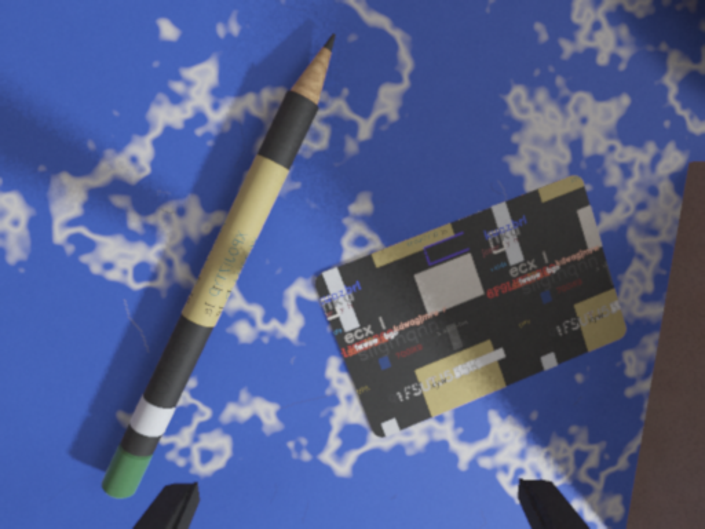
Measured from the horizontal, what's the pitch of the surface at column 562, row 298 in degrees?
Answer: 0°
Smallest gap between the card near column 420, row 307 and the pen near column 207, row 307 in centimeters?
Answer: 2.0 cm
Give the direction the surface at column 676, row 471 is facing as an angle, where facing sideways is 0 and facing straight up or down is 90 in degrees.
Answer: 26°
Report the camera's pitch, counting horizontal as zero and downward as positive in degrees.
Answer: 81°
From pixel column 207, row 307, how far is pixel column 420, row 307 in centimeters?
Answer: 6.1 cm
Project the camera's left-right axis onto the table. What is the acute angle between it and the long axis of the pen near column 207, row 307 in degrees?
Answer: 64°
